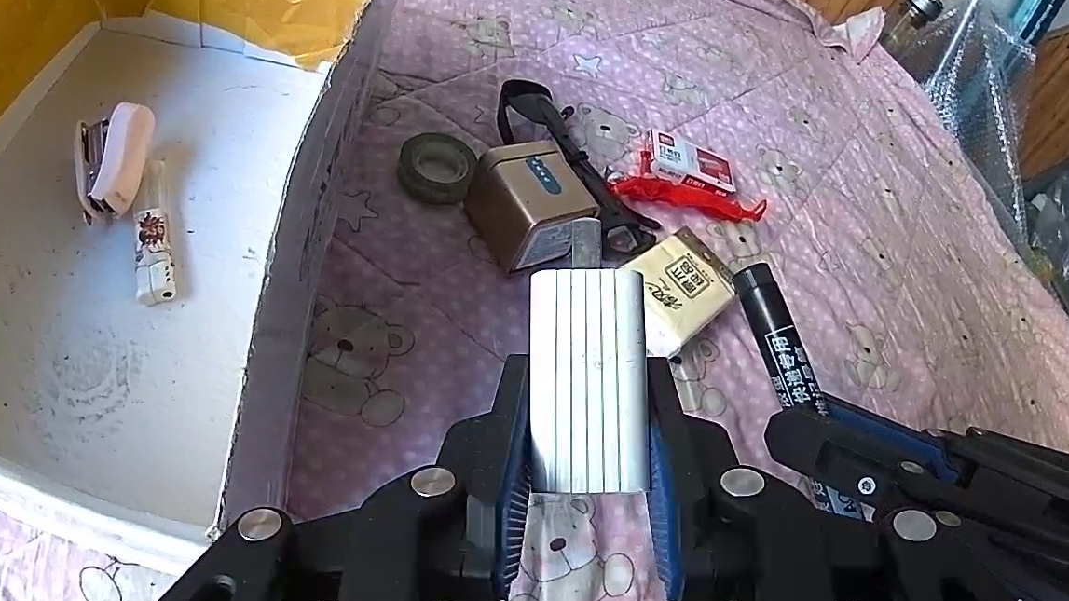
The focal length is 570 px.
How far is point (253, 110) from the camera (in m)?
0.30
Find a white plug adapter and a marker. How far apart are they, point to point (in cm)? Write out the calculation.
White plug adapter: at (587, 375), depth ≈ 10.0 cm
Marker: at (782, 338), depth ≈ 17.4 cm
Difference across the image ≈ 6.4 cm
Depth difference = 17.4 - 10.0 = 7.4 cm
Straight-line distance = √(difference across the image² + depth difference²) = √(6.4² + 7.4²) = 9.8 cm
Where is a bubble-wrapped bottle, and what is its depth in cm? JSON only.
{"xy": [948, 40], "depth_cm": 86.5}
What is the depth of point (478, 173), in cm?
30.0
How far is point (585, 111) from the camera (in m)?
0.43
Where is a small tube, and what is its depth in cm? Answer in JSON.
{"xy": [156, 245], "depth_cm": 21.2}
